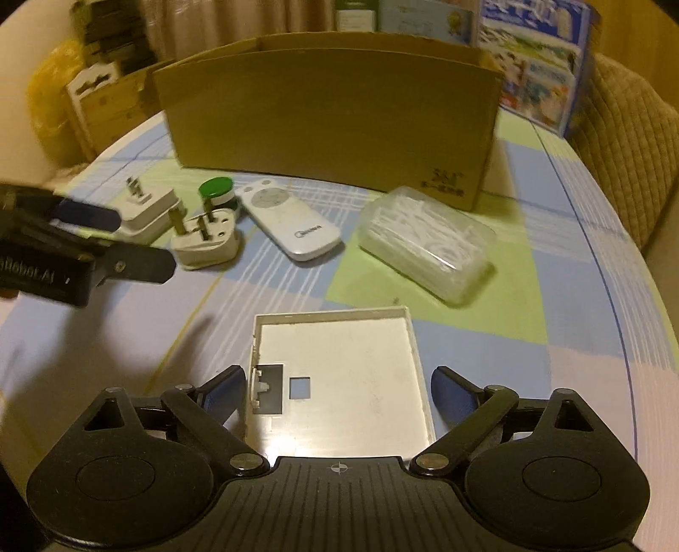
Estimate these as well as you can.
> What's the straight distance from the square white plastic cover plate near 343,374 over to the spot at 462,349, in millimeters? Tell me briefly.
73 mm or so.
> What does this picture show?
A black robot gripper is positioned around a square white plate on a table, with plug adapters, a white remote, a clear plastic case and a cardboard box further back, and part of another robot arm at the left.
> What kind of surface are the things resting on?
A table with a pastel plaid cover
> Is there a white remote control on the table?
Yes, there is.
> What's the distance from my viewpoint to the spot at 237,67, in millimeters? Tell me briefly.
Close to 211 mm.
> How far off is the square white plastic cover plate near 343,374 from whoever took this picture, in millimeters? Tell me briefly.
Its depth is about 144 mm.
